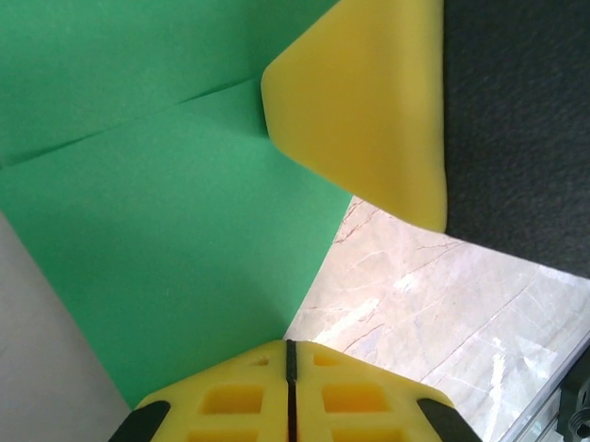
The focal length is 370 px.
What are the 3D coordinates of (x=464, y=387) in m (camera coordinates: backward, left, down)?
(-0.162, -0.074, 0.073)

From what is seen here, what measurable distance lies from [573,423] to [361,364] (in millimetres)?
276

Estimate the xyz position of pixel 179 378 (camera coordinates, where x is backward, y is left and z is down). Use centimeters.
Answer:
(-7.8, 2.5, 3.4)

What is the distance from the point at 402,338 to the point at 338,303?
1.46 inches

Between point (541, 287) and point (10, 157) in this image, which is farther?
point (541, 287)

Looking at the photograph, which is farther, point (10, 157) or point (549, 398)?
point (549, 398)

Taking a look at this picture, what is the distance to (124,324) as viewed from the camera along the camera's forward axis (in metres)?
0.068

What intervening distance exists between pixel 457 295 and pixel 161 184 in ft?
0.386

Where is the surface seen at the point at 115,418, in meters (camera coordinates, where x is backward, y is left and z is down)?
(-0.072, 0.036, 0.039)

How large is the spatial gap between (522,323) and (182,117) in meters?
0.191

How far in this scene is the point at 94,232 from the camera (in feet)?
0.201

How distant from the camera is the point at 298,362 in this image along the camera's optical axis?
0.249 ft

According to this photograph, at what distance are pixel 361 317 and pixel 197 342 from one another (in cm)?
5.1

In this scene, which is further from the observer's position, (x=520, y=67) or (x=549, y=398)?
(x=549, y=398)

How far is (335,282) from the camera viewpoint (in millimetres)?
99

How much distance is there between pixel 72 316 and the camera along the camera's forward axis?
2.47 inches

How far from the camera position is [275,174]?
0.080 m

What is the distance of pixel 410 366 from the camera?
13.2 centimetres

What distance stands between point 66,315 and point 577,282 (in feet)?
0.843

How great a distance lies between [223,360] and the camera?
8.3 centimetres

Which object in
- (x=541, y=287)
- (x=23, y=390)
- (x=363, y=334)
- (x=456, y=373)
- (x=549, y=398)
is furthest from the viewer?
(x=549, y=398)

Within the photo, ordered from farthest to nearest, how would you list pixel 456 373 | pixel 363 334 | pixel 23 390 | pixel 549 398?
pixel 549 398 > pixel 456 373 > pixel 363 334 > pixel 23 390

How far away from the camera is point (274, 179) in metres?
0.080
